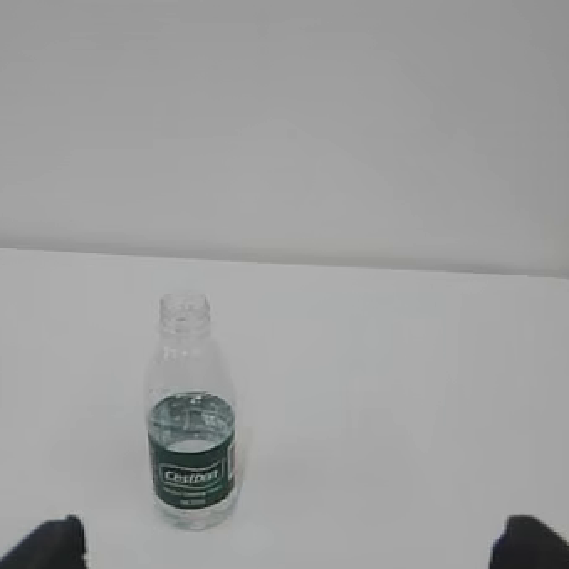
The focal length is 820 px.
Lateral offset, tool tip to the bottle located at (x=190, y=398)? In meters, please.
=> Left: 0.05m
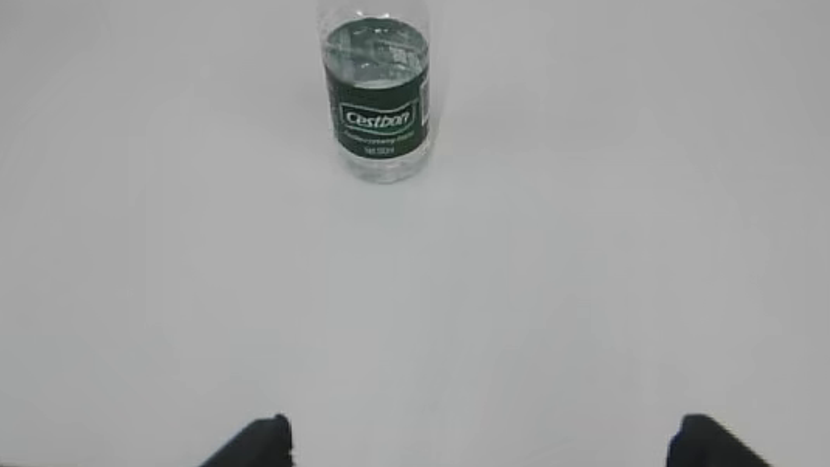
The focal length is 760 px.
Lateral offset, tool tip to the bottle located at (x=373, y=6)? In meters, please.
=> Left: 0.04m
